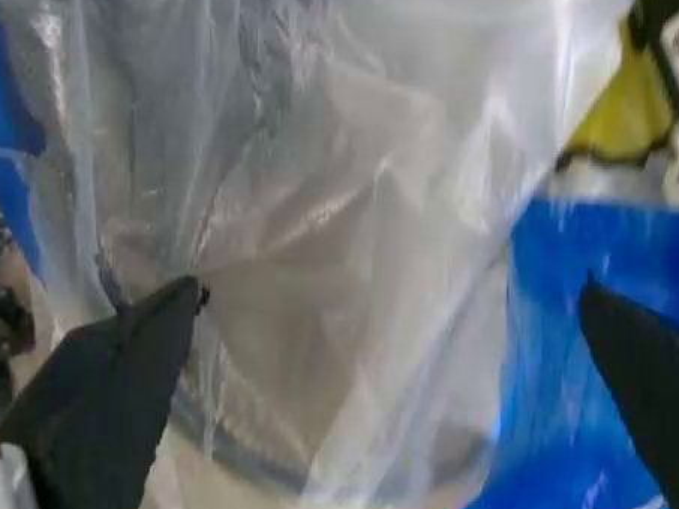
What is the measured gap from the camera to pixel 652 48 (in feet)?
0.647

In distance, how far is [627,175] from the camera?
0.634 ft

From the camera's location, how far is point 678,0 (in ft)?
0.632

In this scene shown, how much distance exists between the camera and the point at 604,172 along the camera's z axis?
196mm

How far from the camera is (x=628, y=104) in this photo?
0.654 ft
